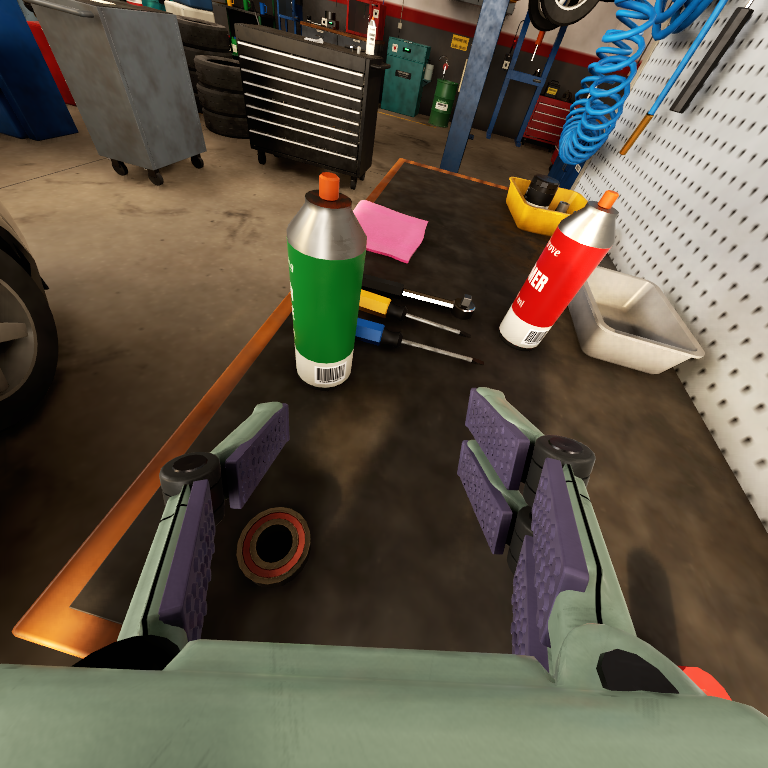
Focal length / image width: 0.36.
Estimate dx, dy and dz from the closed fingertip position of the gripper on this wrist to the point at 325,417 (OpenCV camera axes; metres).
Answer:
(-0.059, 0.012, 0.198)

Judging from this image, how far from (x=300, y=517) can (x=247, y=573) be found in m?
0.05

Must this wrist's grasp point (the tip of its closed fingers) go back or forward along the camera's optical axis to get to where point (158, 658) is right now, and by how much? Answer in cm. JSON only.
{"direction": "back", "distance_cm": 8.6}

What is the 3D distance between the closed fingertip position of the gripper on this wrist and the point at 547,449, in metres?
0.07

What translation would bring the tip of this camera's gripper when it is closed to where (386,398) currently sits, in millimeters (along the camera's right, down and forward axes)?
(6, -7, 228)

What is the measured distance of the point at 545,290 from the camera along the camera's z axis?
1.259 feet

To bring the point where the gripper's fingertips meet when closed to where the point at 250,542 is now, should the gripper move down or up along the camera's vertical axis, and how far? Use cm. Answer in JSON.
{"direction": "down", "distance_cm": 9.3}

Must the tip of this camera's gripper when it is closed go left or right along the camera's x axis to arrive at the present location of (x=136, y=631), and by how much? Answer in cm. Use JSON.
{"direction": "left", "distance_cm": 3.7}

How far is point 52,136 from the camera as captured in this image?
265.1 cm

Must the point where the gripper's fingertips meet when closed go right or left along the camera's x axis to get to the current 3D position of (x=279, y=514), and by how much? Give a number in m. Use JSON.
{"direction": "left", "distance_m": 0.079}

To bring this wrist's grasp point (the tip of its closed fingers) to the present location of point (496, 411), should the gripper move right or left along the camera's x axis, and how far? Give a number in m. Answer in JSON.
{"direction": "right", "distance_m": 0.044}

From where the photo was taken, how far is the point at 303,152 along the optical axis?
286.6cm

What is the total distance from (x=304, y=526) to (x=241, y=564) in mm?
47

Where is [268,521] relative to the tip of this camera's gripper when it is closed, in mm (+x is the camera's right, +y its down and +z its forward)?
(-86, 82, 107)

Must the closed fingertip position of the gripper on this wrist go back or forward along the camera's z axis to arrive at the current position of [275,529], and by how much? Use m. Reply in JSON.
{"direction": "forward", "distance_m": 0.116}

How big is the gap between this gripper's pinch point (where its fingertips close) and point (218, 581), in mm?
193

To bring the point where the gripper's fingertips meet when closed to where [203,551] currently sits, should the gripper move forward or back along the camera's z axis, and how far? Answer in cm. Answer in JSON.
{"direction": "back", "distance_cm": 6.1}

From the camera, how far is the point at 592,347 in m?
0.46

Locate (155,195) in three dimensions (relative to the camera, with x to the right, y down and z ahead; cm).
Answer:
(-173.9, -143.5, 231.9)

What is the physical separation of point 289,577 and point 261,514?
0.164ft
